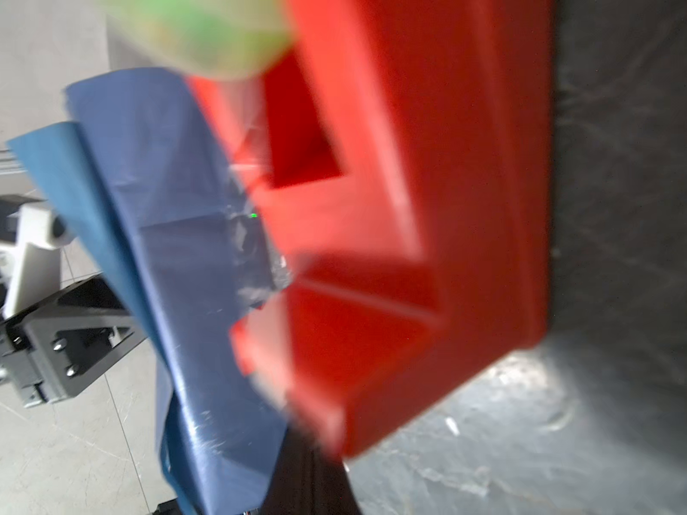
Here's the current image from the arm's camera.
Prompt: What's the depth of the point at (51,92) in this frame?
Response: approx. 49.7 cm

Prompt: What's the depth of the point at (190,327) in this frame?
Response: approx. 16.3 cm

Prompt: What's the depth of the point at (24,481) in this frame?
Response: approx. 52.8 cm

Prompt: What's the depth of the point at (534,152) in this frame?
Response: approx. 6.3 cm

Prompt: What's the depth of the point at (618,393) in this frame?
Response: approx. 7.8 cm

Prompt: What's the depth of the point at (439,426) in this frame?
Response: approx. 12.3 cm

